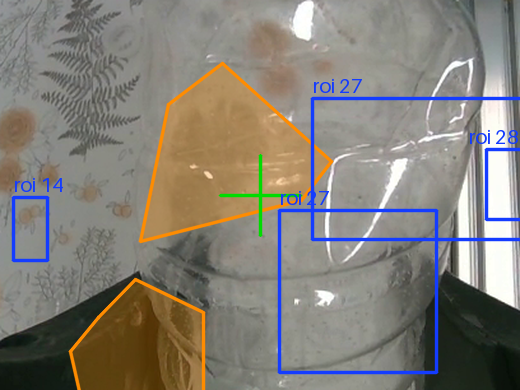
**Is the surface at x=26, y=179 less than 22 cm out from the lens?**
No

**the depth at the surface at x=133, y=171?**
Roughly 42.1 cm

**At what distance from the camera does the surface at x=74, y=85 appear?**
Roughly 45.0 cm

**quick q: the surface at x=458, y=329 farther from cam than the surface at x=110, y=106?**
No

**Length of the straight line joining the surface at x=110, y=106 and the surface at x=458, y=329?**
Roughly 40.3 cm

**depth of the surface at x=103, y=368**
Roughly 7.6 cm

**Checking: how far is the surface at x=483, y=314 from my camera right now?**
Roughly 8.5 cm

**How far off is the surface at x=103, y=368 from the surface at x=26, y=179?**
Roughly 40.8 cm

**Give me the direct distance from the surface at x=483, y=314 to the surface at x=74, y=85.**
Roughly 43.3 cm

